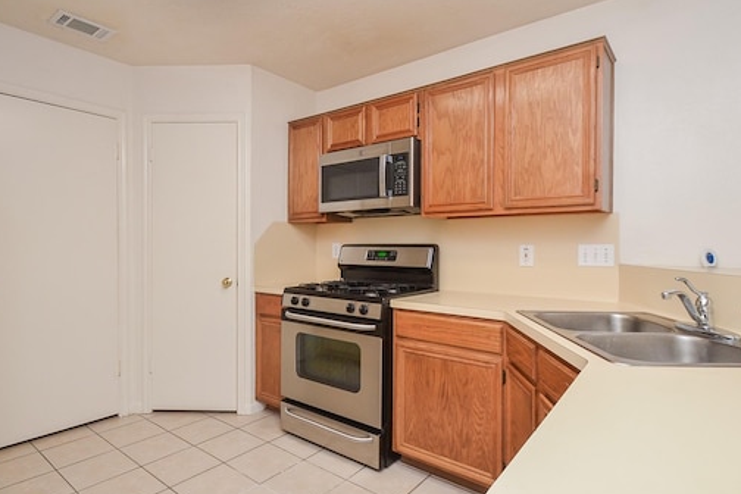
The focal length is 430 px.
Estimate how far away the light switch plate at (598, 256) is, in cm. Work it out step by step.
Endpoints: (577, 255), (615, 255)
Physical size ≈ 19.2 cm
Size in pixels = 615 - 577 = 38 px
Distance from the camera = focal length · physical size / size in pixels = 430 · 19.2 / 38 = 217.3 cm
